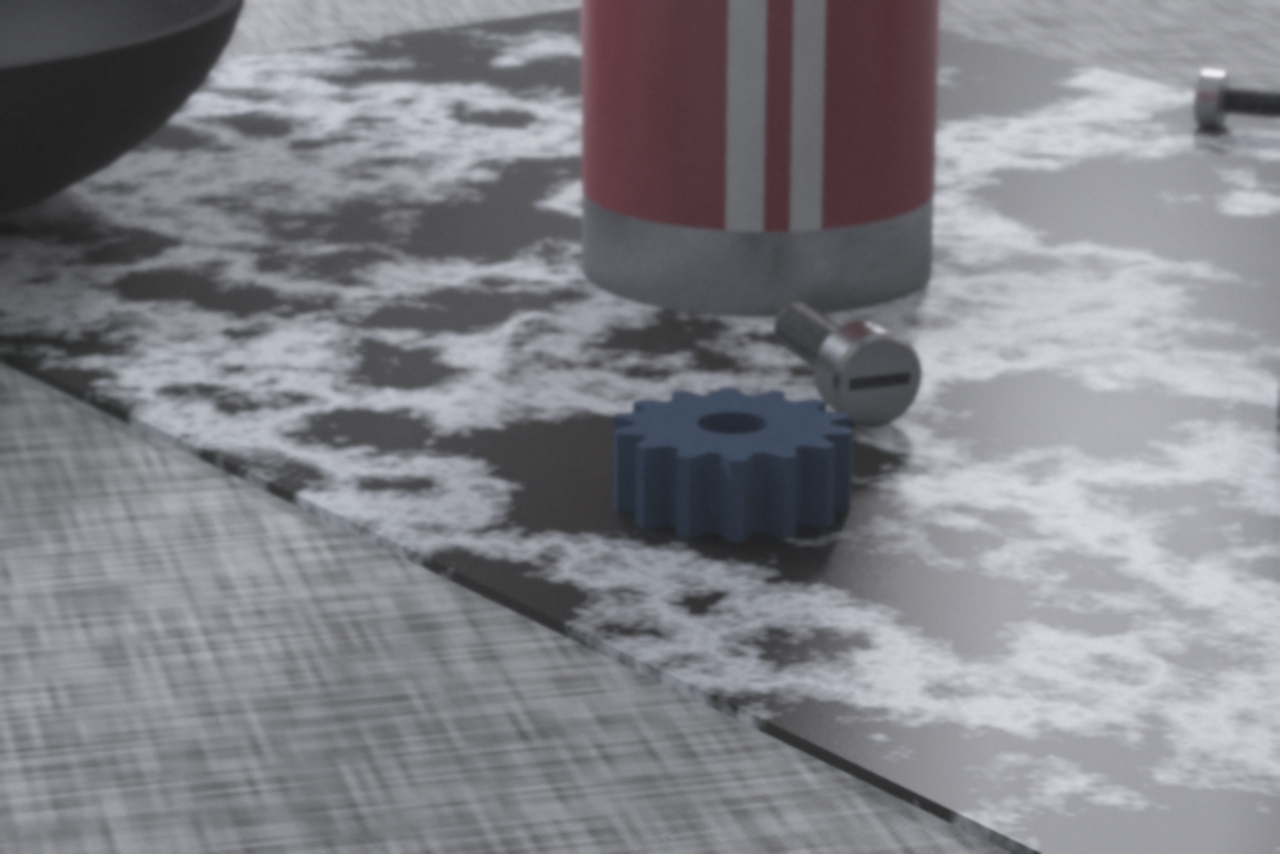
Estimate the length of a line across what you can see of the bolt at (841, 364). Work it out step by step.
Real size ≈ 1.4 cm
Edges: (820, 396), (870, 321)
Size in the image = sqrt((870 - 820)^2 + (396 - 321)^2) = 90 px
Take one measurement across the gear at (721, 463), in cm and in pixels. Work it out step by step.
Real size ≈ 3.4 cm
Edges: (614, 462), (851, 466)
Size in the image = sqrt((851 - 614)^2 + (466 - 462)^2) = 237 px
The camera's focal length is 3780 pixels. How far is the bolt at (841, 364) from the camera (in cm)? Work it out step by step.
Distance from the camera = focal length * real size / size in the image = 3780 * 1.4 / 90 = 58.8 cm
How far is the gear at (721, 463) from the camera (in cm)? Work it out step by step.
Distance from the camera = focal length * real size / size in the image = 3780 * 3.4 / 237 = 54.2 cm
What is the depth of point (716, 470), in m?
0.54
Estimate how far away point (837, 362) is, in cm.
58.1
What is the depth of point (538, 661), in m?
0.50
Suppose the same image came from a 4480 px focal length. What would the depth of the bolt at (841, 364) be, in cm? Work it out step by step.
Distance from the camera = focal length * real size / size in the image = 4480 * 1.4 / 90 = 69.7 cm
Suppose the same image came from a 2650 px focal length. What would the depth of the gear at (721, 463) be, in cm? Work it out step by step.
Distance from the camera = focal length * real size / size in the image = 2650 * 3.4 / 237 = 38.0 cm
